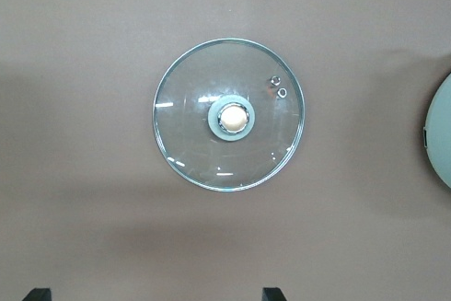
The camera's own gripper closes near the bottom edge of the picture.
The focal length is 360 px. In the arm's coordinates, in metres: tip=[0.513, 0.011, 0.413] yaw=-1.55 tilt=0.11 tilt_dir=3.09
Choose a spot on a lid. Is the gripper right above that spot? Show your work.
Lid: pixel (229, 102)
Going straight down, the gripper lands at: (176, 148)
Offset right in the picture ~ 0.080 m
Offset up in the picture ~ 0.072 m
Picture right, in the arm's axes = (cos(yaw), sin(yaw)) = (cos(-1.55), sin(-1.55)) = (0.021, -1.000)
Picture up, in the arm's axes = (-sin(yaw), cos(yaw)) = (1.000, 0.021)
Move = offset right * picture right + offset up * picture up = 0.080 * (0.021, -1.000) + 0.072 * (1.000, 0.021) = (0.074, -0.078) m
Target = tip + move = (0.513, 0.011) + (0.074, -0.078) = (0.587, -0.067) m
Length of the move = sqrt(0.074**2 + (-0.078)**2) = 0.108 m
Lined up (within 0.02 m)? 0.108 >= 0.02, so no
